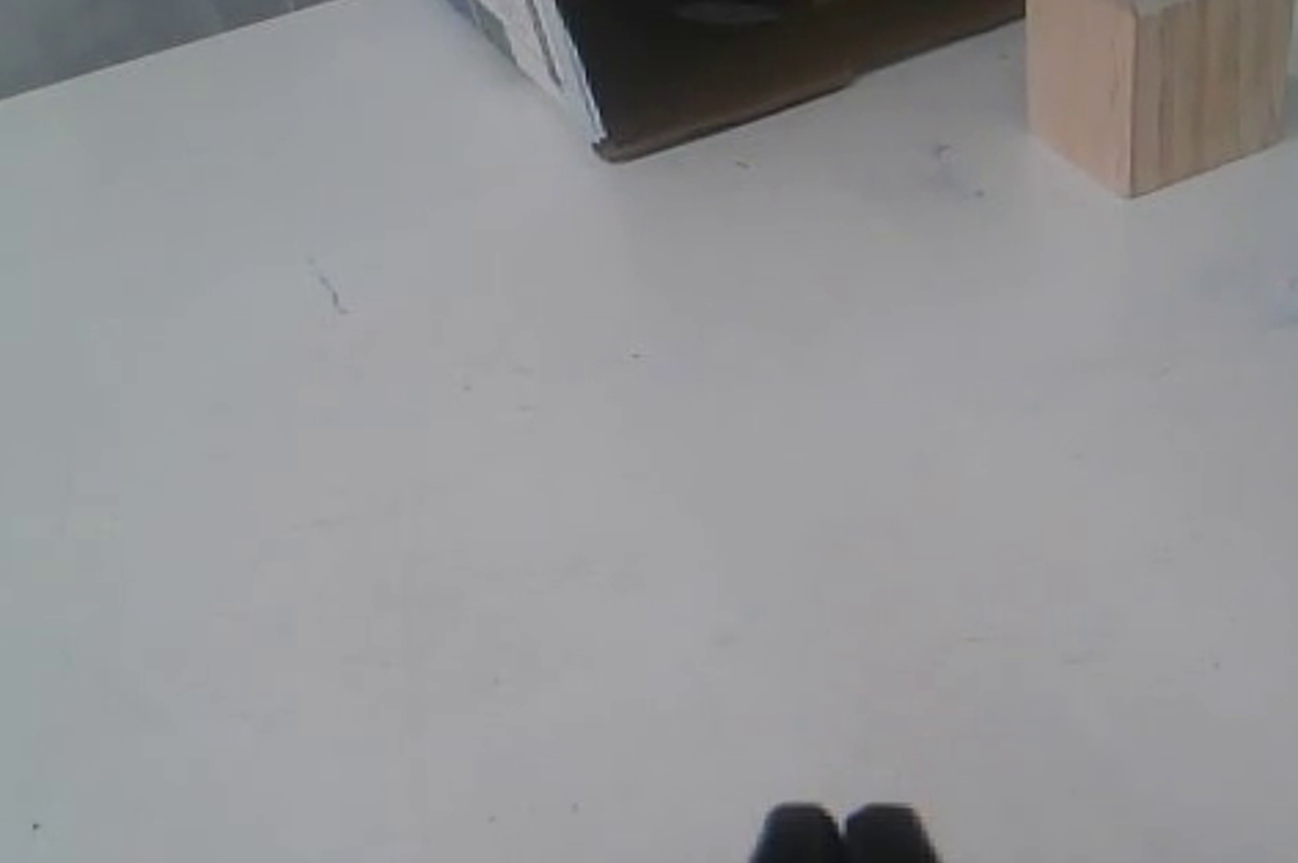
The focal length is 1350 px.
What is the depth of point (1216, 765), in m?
0.277
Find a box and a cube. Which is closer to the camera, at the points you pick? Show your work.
Box: pixel (537, 15), depth ≈ 47.3 cm
Cube: pixel (1161, 61), depth ≈ 42.0 cm
Compare the depths: 42.0 < 47.3
Closer to the camera: cube
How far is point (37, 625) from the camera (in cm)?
35.0
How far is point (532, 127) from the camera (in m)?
0.534
